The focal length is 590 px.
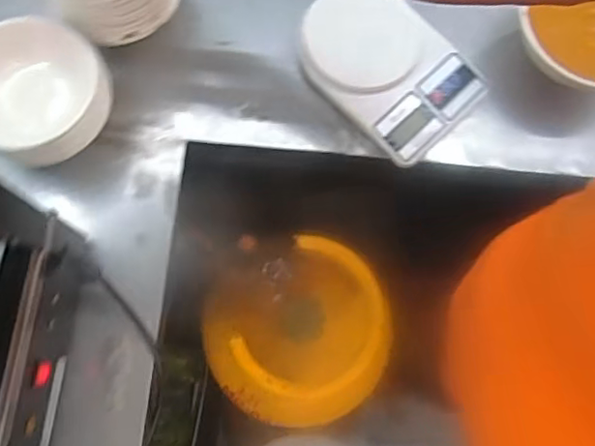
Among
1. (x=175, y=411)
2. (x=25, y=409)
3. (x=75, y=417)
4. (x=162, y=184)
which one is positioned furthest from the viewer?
(x=175, y=411)

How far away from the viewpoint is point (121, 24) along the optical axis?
0.631 m

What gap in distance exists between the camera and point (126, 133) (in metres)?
0.678

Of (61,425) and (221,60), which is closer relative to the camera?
(61,425)

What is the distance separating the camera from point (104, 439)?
1.963 feet

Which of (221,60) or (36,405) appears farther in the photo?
(221,60)

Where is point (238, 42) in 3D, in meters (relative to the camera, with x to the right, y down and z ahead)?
(-0.072, -0.221, 0.705)

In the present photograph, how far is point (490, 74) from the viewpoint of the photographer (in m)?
0.711

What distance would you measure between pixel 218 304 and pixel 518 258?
517mm

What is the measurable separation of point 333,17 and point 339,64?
59mm

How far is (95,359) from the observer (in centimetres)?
61.6

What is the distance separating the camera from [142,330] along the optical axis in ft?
2.039

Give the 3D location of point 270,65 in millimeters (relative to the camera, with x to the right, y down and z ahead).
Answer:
(-33, -192, 706)

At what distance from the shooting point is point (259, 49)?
706mm

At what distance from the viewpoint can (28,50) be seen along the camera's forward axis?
1.976 feet

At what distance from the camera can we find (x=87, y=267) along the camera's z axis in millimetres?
596

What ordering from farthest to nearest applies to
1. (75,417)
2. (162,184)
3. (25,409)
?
(162,184), (75,417), (25,409)

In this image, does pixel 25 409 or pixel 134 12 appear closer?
pixel 25 409

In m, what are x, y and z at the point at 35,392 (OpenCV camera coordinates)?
(-0.235, 0.151, 0.544)

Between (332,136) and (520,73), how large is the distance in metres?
0.249

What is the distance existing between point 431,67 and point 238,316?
1.516 ft

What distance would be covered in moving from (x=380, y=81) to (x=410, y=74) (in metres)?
0.037

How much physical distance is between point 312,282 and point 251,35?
1.232 feet
